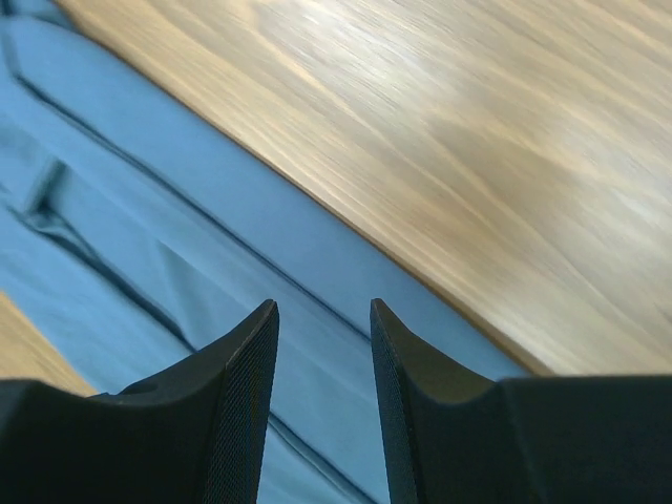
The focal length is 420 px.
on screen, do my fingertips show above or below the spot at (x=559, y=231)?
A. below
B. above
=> A
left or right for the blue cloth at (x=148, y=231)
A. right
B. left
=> B
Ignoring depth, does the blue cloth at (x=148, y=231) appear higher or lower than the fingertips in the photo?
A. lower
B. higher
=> B
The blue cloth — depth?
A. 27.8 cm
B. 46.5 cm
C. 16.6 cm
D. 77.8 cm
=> A
